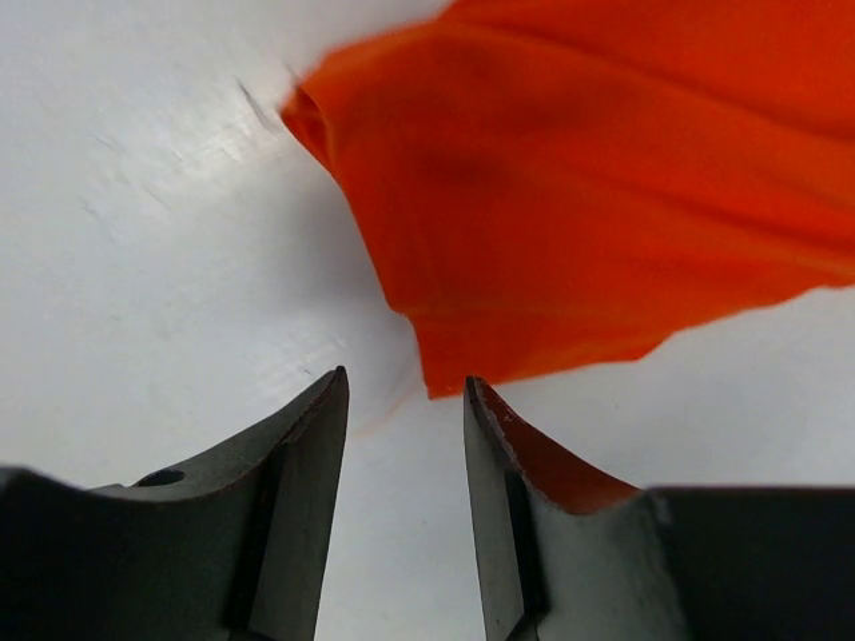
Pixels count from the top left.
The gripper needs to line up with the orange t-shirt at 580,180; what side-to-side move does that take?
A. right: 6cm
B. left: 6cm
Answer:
A
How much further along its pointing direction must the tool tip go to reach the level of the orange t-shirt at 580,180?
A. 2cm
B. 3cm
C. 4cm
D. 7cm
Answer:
D
